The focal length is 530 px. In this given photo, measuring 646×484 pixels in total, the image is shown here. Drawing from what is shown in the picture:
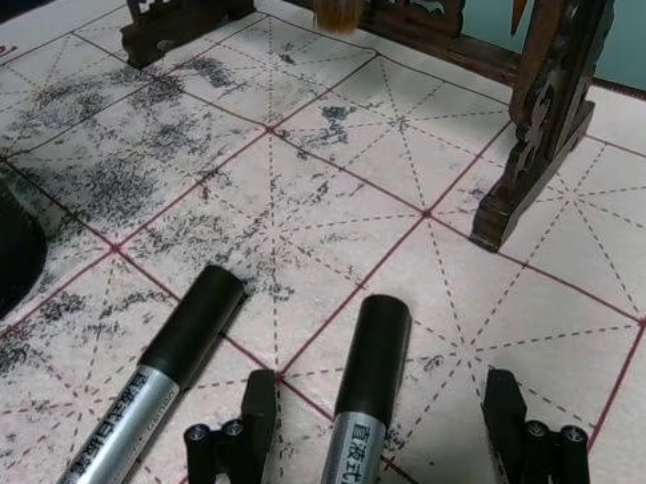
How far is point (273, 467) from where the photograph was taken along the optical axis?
0.177 m

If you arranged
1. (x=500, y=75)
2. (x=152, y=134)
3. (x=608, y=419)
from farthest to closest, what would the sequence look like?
(x=152, y=134), (x=500, y=75), (x=608, y=419)

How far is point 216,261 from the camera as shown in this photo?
0.770ft

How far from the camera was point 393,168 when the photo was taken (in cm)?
26.5

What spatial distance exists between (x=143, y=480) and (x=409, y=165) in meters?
0.179

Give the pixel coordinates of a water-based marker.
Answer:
(360,412)

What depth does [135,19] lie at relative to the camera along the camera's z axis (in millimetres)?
330

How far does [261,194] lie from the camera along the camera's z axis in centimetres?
25.9

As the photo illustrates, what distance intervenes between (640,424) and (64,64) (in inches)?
14.80

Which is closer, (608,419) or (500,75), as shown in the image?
(608,419)

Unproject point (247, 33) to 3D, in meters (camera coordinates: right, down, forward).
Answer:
(-0.053, -0.145, 0.362)

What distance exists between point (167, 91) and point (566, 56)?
232mm

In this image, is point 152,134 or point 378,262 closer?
point 378,262

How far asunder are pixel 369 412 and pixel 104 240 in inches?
5.91

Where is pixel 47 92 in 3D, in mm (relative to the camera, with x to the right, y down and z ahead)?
(-171, -93, 331)

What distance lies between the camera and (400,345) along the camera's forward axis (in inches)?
7.44

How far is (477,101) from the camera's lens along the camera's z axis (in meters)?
0.296

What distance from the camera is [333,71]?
0.326 metres
